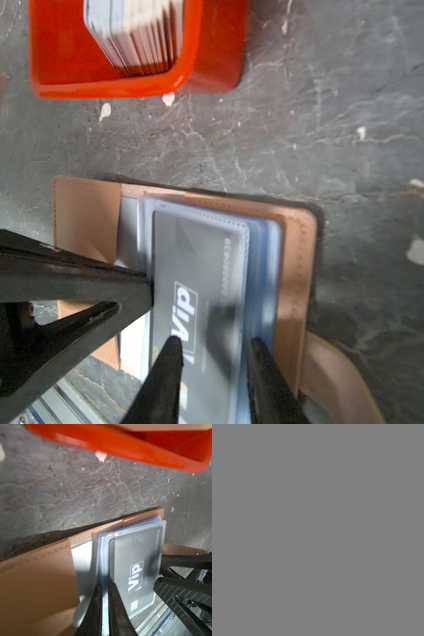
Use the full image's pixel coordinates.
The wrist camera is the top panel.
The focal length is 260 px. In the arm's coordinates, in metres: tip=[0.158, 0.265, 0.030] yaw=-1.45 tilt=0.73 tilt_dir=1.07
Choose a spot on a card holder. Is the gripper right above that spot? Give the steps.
Card holder: pixel (298, 270)
Spot straight below the gripper: (224, 338)
Offset right in the image ≈ 0.026 m
Offset up in the image ≈ 0.028 m
Image right, in the arm's axes = (cos(yaw), sin(yaw)) = (cos(-1.45), sin(-1.45)) = (0.121, -0.993)
Image up, in the arm's axes = (-sin(yaw), cos(yaw)) = (0.993, 0.121)
Move = offset right · image right + offset up · image up = 0.026 · (0.121, -0.993) + 0.028 · (0.993, 0.121) = (0.031, -0.022) m
Target = tip + move = (0.158, 0.265) + (0.031, -0.022) = (0.189, 0.243) m
Distance to move = √(0.031² + (-0.022)²) = 0.038 m
Lined up (within 0.02 m)? 0.038 ≥ 0.02, so no
